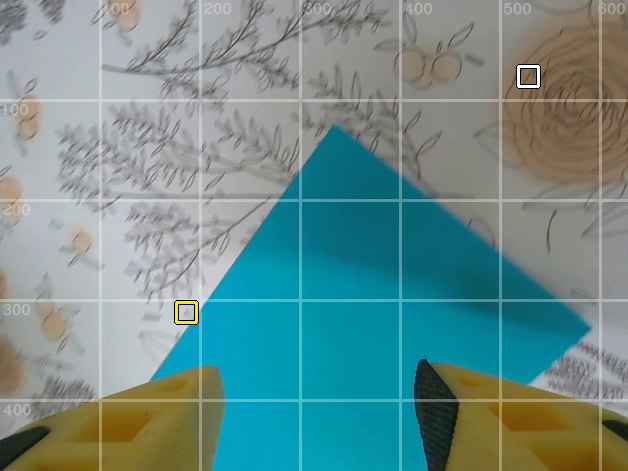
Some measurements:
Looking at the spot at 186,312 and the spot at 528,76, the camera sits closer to the spot at 528,76.
